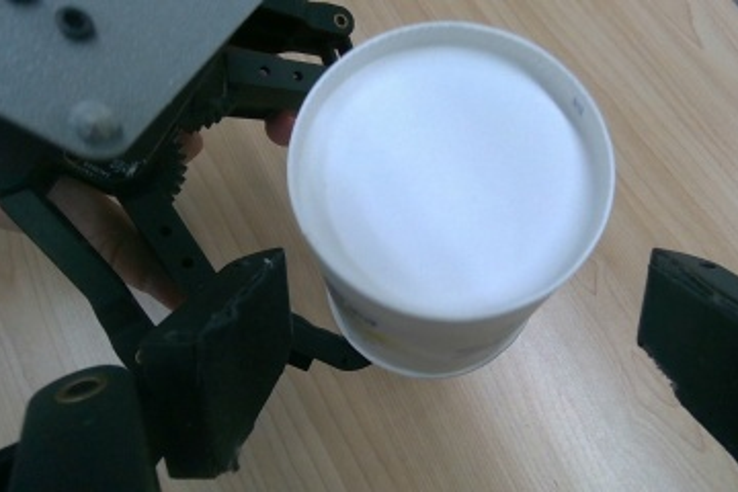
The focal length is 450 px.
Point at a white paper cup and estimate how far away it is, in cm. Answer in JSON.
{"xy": [452, 154], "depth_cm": 8.7}
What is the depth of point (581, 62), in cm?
29.9
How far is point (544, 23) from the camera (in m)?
0.306
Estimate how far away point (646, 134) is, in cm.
28.7
